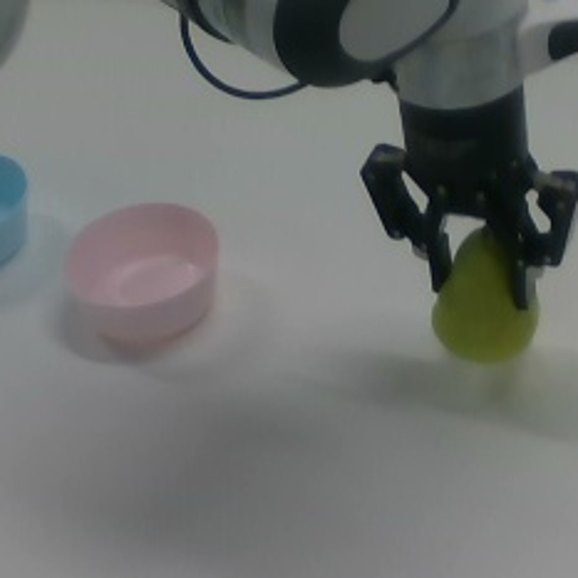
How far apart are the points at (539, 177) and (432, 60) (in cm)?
12.4
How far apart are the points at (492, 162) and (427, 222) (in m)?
0.083
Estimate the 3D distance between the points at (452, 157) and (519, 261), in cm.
10.2
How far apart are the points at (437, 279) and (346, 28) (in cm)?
29.0
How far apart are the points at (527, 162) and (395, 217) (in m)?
0.099
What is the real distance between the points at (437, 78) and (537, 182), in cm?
11.2
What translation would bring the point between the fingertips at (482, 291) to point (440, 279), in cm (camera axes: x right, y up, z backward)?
-2.8, 0.8, 0.1
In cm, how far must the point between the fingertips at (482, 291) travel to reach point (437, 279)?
3.1
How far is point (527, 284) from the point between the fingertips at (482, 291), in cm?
4.0
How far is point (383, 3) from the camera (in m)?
0.749
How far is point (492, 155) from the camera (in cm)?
87.5
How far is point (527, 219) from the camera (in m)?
0.938
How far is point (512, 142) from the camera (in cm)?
88.0
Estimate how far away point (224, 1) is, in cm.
77.4
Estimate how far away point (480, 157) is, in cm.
87.4
